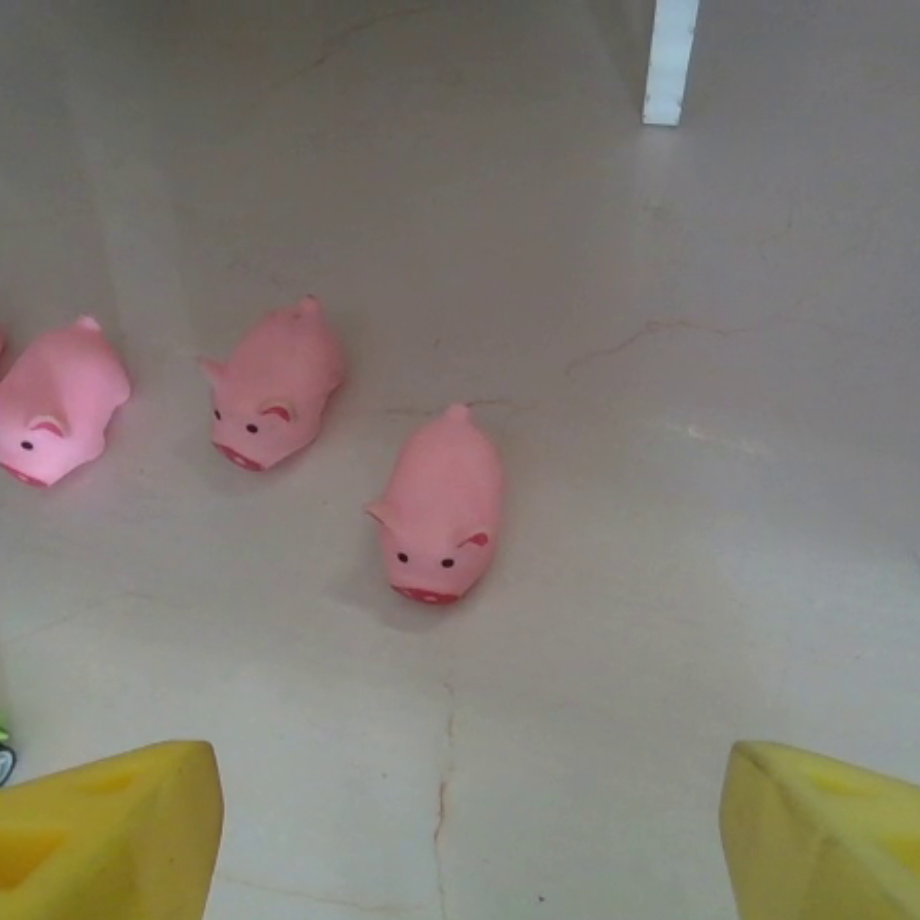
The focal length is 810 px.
**Question:** Could you figure out which of the pink pig at (435, 513) and the white shelf leg at (663, 83) is farther away?
**Answer:** The white shelf leg.

**Question:** need width of the pink pig at (435, 513)
**Answer:** Somewhere near 3.0 cm.

**Question:** Let me know the length of the pink pig at (435, 513).
**Answer:** It's about 4.5 cm long.

